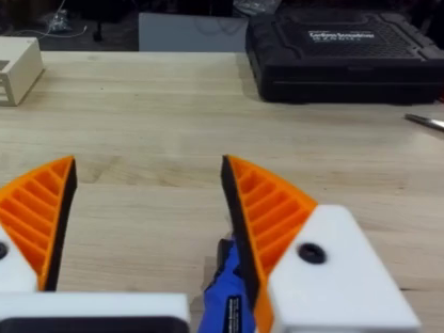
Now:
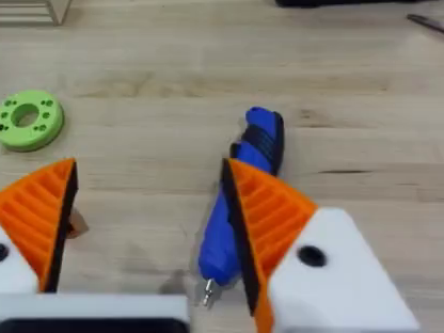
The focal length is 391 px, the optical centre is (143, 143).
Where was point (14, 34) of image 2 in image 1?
out of view
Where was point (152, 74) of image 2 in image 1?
[117, 159]
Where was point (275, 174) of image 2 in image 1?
hidden
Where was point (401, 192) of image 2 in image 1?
out of view
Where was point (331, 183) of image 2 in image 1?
hidden
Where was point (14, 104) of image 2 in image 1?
out of view
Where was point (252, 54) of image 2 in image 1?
[237, 144]
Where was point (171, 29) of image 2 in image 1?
[143, 116]
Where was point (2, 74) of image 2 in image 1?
out of view
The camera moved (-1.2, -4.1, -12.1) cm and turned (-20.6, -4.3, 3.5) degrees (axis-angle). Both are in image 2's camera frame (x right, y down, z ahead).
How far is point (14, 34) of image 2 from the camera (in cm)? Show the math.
In image 1: out of view, so can't triangulate
Estimated depth ≈ 61.6 cm
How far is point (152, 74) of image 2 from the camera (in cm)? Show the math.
In image 1: (117, 159)
Lens distortion: small
Without the rotation = (117, 159) rotated by (20.6, 4.3, -3.5) degrees = (143, 15)
Shift in y = 15 - 74 = -59 px
Pixels from centre = 15 - 143 = -128 px
Depth = (focal length · move down - pixels from centre · move ahead) / shift = (391 · (-4.1) - (-128) · (-12.1)) / (-59) = (-1603.1 - 1548.8) / (-59) = -3151.9 / (-59) = 53.4 cm
